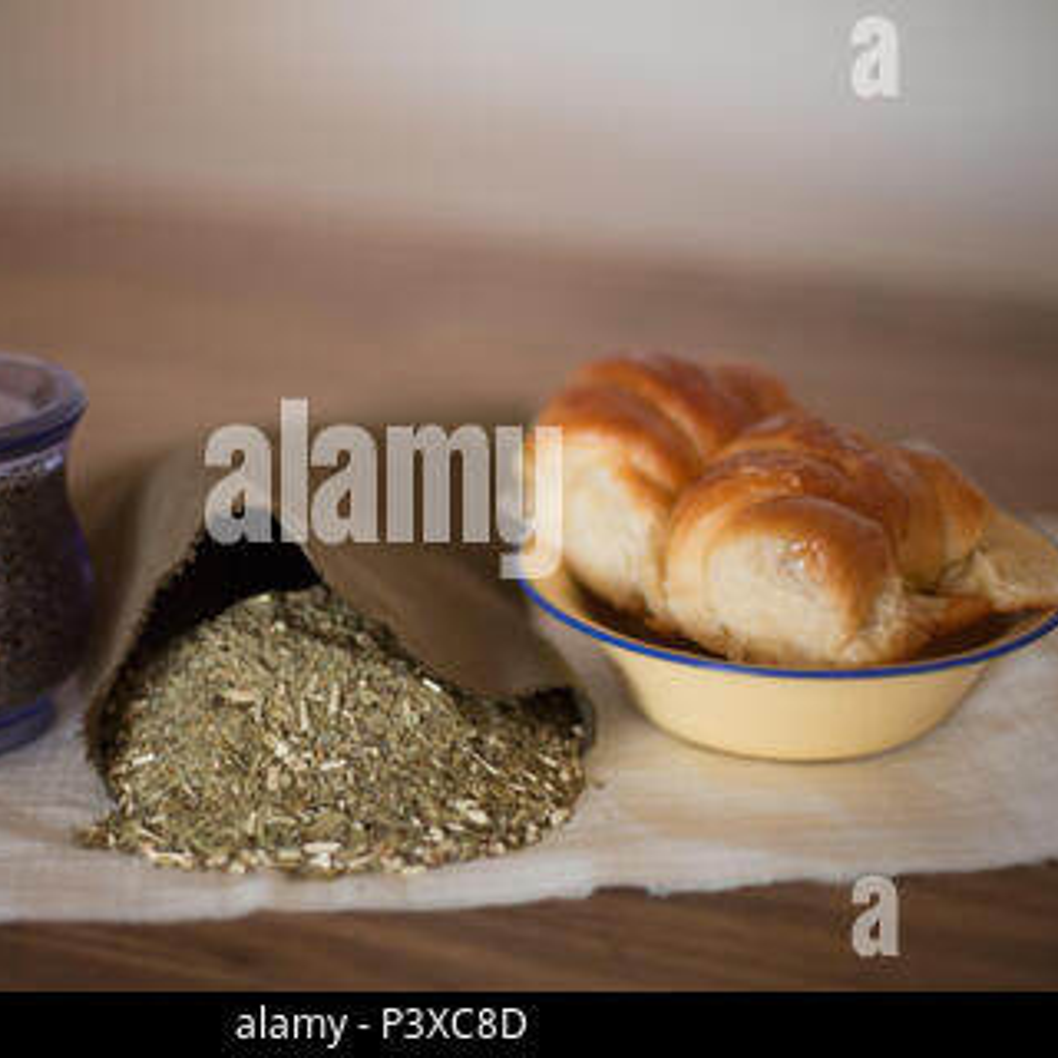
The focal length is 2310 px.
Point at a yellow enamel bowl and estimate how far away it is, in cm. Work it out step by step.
Position in the image: (785, 692)
Edges: (533, 600), (1056, 626)
Apparent size = √((1056 − 533)² + (626 − 600)²) = 524 px
Real size ≈ 13.6 cm
Distance = focal length × real size / apparent size = 2310 × 13.6 / 524 = 60.0 cm
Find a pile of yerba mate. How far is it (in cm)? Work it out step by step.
Position in the image: (319, 752)
Edges: (100, 732), (583, 772)
Apparent size = √((583 − 100)² + (772 − 732)²) = 485 px
Real size ≈ 12.4 cm
Distance = focal length × real size / apparent size = 2310 × 12.4 / 485 = 59.1 cm
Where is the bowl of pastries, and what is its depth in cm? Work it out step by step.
Position in the image: (775, 560)
Edges: (530, 467), (1019, 646)
Apparent size = √((1019 − 530)² + (646 − 467)²) = 521 px
Real size ≈ 13.7 cm
Distance = focal length × real size / apparent size = 2310 × 13.7 / 521 = 60.7 cm
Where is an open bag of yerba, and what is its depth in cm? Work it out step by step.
Position in the image: (319, 666)
Edges: (100, 573), (583, 772)
Apparent size = √((583 − 100)² + (772 − 573)²) = 522 px
Real size ≈ 13.6 cm
Distance = focal length × real size / apparent size = 2310 × 13.6 / 522 = 60.2 cm
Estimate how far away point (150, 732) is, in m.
0.60
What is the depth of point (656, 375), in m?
0.66
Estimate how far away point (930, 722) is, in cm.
61.4
